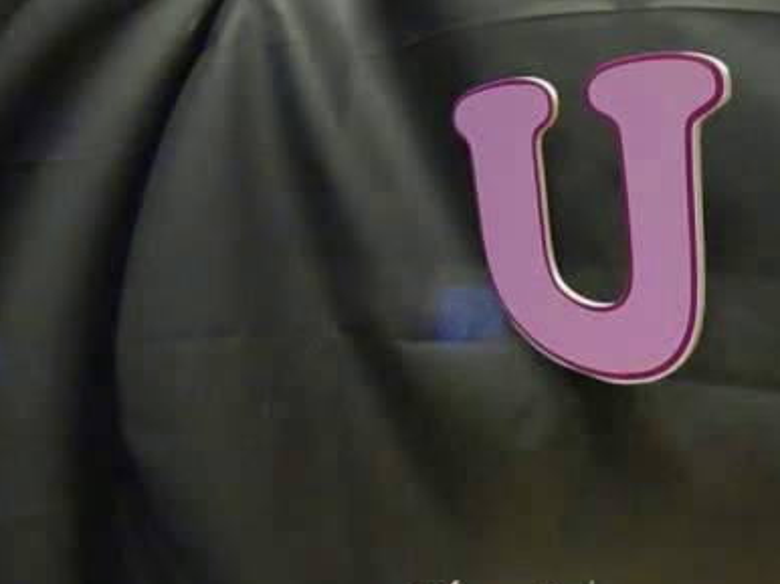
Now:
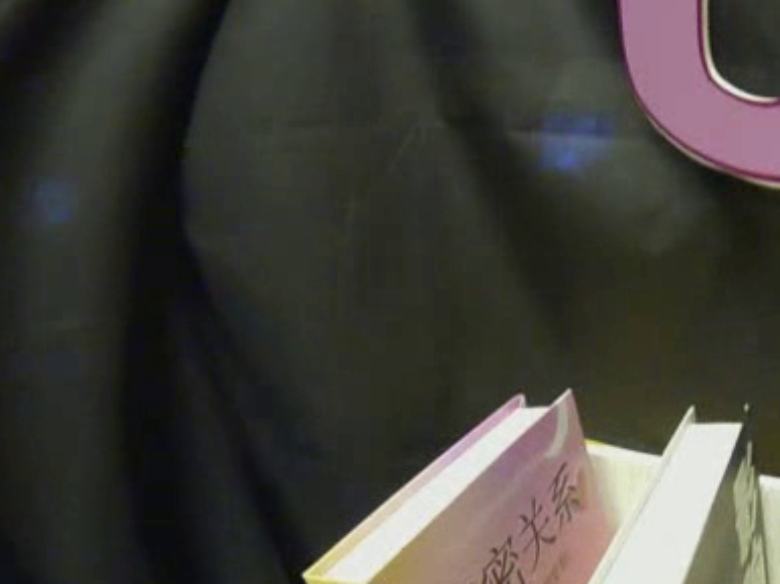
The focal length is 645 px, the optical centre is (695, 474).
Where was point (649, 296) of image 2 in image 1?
[525, 482]
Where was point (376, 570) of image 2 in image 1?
out of view
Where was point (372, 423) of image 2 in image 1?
out of view
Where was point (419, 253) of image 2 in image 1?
[328, 454]
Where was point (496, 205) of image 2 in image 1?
[388, 409]
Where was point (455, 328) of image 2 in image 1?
[365, 518]
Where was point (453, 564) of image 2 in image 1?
out of view
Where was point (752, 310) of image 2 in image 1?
[613, 486]
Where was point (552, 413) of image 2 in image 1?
out of view
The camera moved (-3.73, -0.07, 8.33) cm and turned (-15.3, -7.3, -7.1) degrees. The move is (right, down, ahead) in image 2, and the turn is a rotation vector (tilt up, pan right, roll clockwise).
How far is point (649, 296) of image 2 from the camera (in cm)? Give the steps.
Match in image 1: (525, 482)
Lens distortion: too large to triangulate
Estimated depth ≈ 50.5 cm
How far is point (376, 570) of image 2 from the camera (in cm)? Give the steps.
Match in image 1: out of view, so can't triangulate
Estimated depth ≈ 16.0 cm
